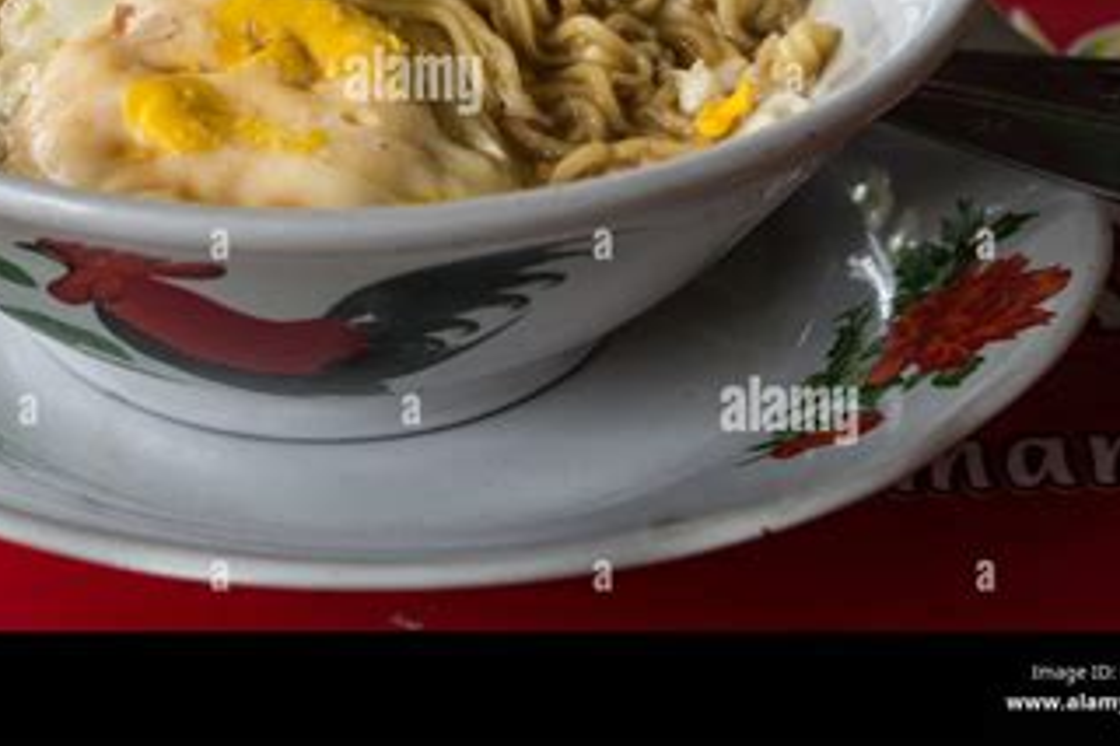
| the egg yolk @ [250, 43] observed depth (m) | 0.396 |
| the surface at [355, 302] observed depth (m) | 0.361 |
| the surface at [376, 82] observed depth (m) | 0.393 |
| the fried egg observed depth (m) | 0.388 |
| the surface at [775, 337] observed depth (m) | 0.404 |
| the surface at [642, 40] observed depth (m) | 0.444 |
